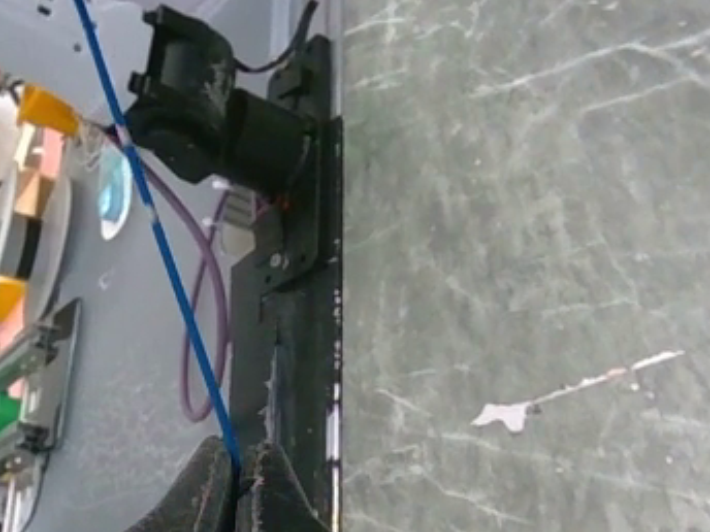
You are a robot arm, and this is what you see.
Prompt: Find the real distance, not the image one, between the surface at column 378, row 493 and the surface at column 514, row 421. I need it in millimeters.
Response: 100 mm

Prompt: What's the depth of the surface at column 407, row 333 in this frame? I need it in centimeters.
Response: 51.5 cm

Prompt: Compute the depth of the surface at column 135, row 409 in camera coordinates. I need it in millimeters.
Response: 758 mm

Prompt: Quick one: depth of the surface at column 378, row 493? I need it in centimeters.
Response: 48.8 cm

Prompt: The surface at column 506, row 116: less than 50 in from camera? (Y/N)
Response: Y

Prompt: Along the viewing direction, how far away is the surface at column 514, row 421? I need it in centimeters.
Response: 43.1 cm

